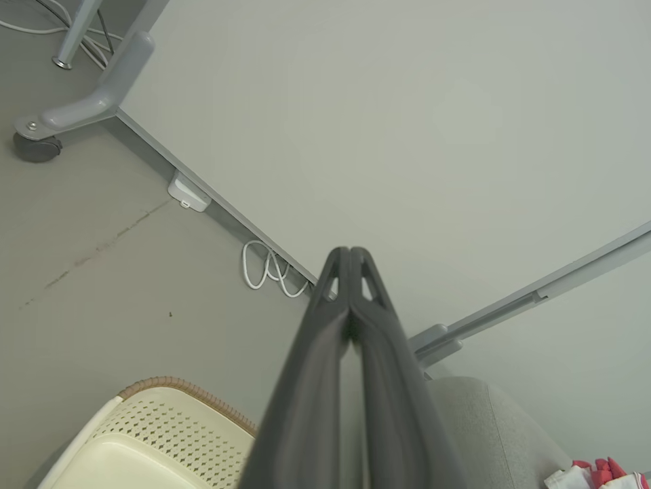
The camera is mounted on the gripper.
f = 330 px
In camera coordinates, the surface at (91, 125) has a depth of 75 centimeters.
The distance from the camera to the surface at (205, 284) is 74 centimeters.
Looking through the camera, the surface at (58, 209) is about 60 centimeters away.
The distance from the camera to the surface at (506, 167) comes out to 65 centimeters.
Measured from the camera, the surface at (148, 165) is 81 centimeters away.
In camera coordinates, the surface at (91, 350) has a depth of 52 centimeters.
